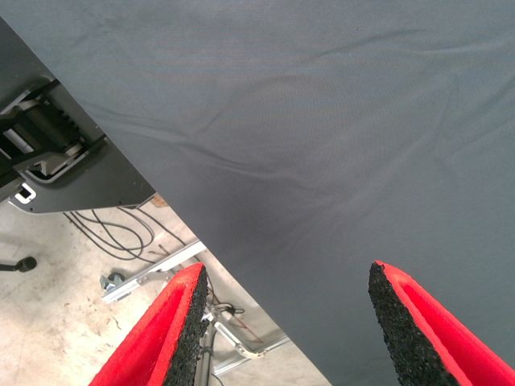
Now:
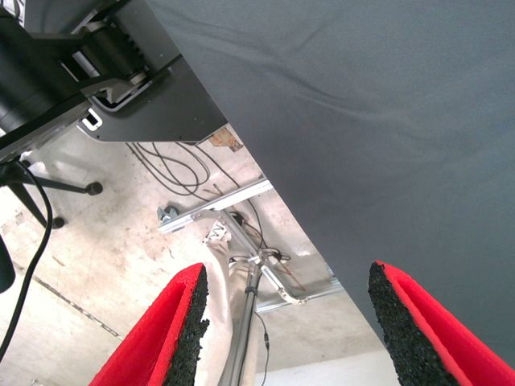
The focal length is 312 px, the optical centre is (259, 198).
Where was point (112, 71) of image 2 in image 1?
[46, 146]
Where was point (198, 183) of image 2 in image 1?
[142, 246]
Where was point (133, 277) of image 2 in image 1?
[74, 359]
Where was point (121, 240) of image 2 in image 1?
[59, 318]
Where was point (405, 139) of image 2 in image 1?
[299, 190]
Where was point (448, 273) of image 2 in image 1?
[359, 297]
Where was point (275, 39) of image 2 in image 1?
[185, 124]
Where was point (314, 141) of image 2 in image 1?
[228, 199]
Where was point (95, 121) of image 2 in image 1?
[28, 194]
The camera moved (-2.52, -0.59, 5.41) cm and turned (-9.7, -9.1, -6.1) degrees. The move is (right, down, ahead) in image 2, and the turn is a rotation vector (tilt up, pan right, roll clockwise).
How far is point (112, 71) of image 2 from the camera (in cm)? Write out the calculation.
Match in image 1: (46, 146)
Lens distortion: small
With the camera's turn undone = (46, 146) rotated by (9.7, 9.1, 6.1) degrees = (113, 78)
Parallax in y = 78 - 71 = 7 px, too small to triangulate
Depth by eye: about 74.3 cm
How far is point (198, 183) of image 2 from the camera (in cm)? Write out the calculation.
Match in image 1: (142, 246)
Lens distortion: small
With the camera's turn undone = (142, 246) rotated by (9.7, 9.1, 6.1) degrees = (195, 182)
Parallax in x = 195 - 198 = -3 px, too small to triangulate
Depth by eye: about 145.1 cm
